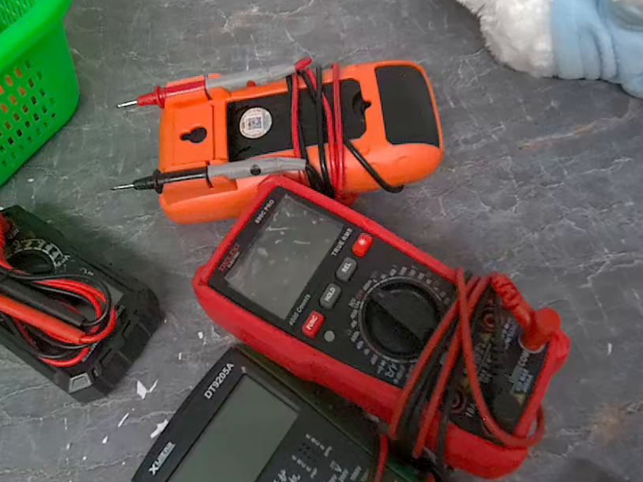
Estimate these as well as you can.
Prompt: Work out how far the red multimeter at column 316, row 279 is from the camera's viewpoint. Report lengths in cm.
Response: Estimated at 26.1 centimeters.

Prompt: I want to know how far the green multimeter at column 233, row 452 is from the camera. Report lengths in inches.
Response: That's 9.6 inches.

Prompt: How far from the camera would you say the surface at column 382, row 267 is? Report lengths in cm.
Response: Close to 26.1 centimeters.

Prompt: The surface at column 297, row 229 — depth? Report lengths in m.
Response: I'd say 0.276 meters.

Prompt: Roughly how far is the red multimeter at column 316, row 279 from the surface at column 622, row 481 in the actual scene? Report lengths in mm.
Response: Around 175 millimeters, point to point.

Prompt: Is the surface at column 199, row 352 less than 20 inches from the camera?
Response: Yes

